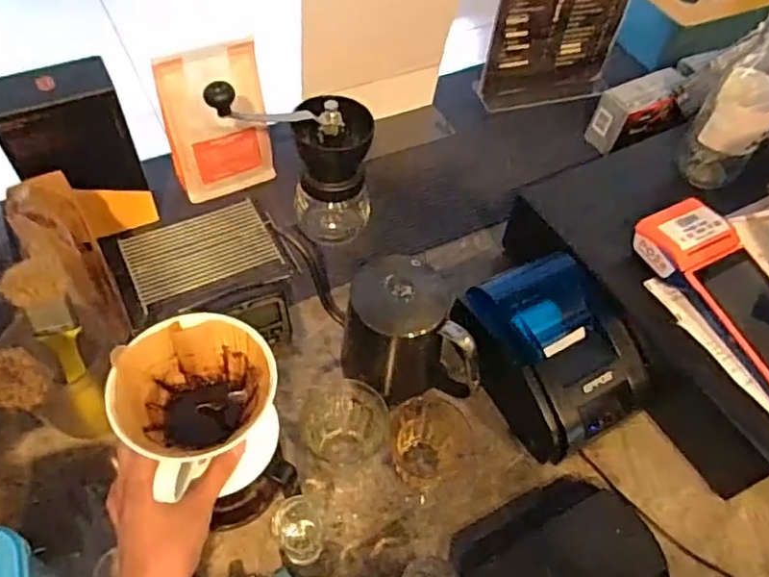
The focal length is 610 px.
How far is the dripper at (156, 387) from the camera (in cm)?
46.4
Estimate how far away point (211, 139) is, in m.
0.70
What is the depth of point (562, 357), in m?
0.57
